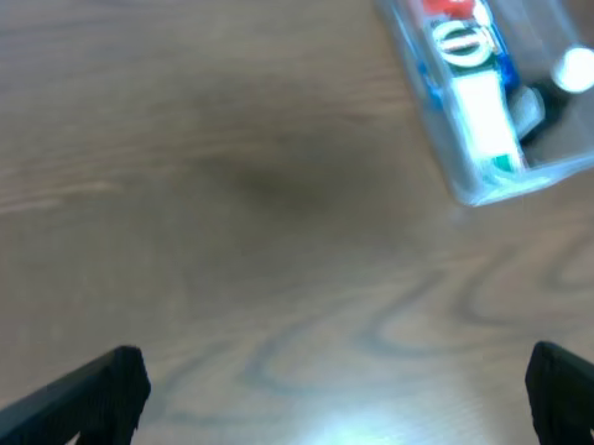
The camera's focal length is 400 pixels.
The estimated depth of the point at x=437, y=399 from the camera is 0.354 metres.
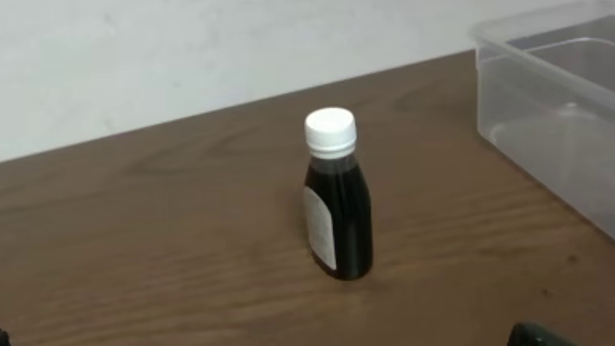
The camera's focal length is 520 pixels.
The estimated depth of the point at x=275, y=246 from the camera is 0.389 metres.
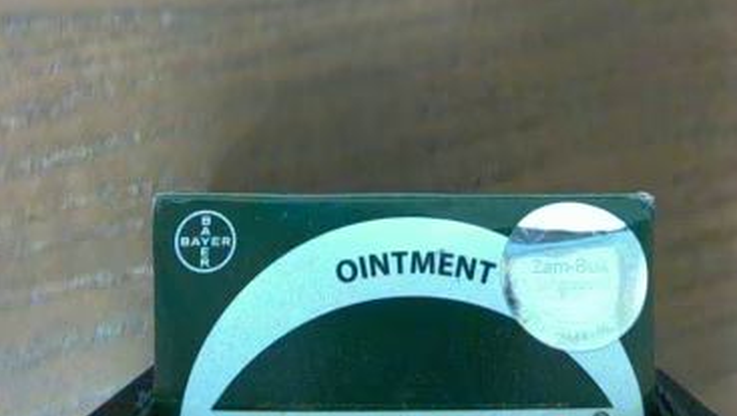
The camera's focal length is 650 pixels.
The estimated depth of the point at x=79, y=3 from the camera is 0.107 metres.
